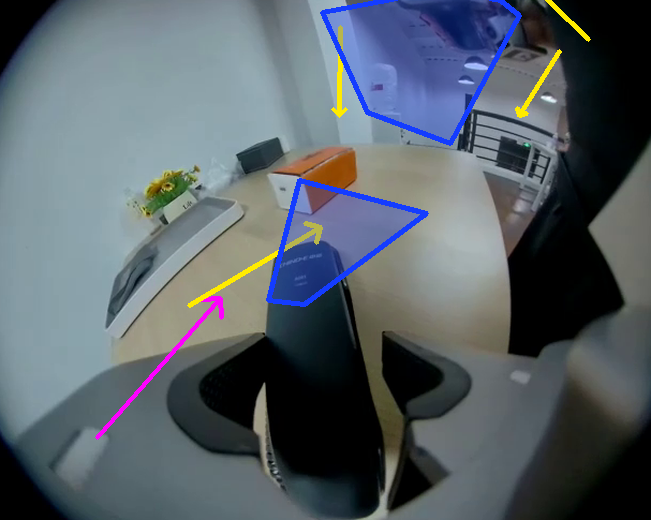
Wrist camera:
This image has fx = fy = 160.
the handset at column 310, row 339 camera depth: 103 millimeters
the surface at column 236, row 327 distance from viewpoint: 153 millimeters
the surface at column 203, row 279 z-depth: 216 millimeters
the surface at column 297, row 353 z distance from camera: 99 millimeters
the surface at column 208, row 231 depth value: 273 millimeters
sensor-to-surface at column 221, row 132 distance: 553 millimeters
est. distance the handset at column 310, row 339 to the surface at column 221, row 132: 915 millimeters
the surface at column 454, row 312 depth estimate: 120 millimeters
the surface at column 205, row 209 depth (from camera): 387 millimeters
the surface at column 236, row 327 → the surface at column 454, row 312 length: 215 millimeters
